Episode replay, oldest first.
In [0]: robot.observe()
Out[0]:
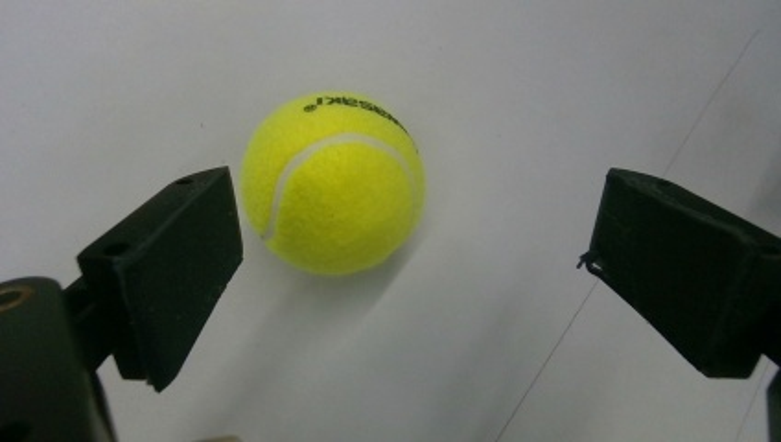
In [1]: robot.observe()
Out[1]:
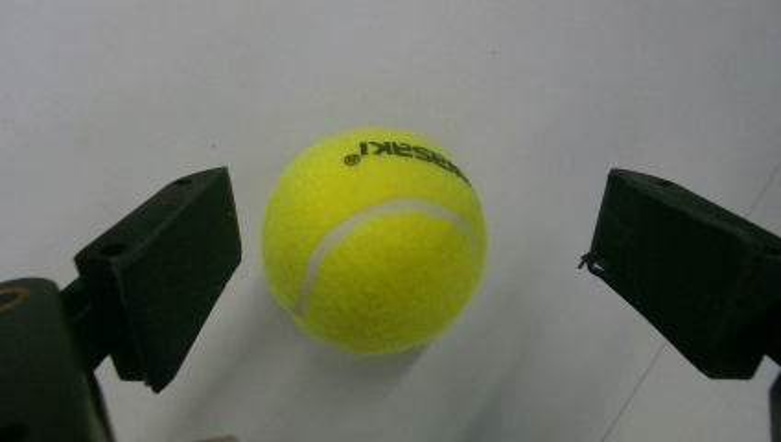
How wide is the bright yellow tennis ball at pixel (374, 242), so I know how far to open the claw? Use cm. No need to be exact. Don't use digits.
Six centimetres

